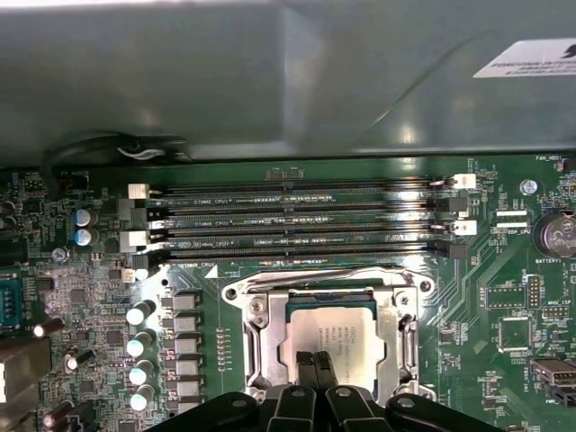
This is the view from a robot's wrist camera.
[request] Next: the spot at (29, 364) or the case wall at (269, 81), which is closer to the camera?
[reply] The case wall at (269, 81).
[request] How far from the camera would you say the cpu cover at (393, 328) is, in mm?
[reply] 167 mm.
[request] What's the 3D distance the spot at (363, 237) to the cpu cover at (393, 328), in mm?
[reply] 45 mm.
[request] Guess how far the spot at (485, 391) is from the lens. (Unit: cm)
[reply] 17.6 cm.
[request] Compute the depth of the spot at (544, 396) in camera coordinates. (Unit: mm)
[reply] 177 mm.
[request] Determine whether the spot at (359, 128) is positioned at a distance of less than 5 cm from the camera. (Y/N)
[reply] N.
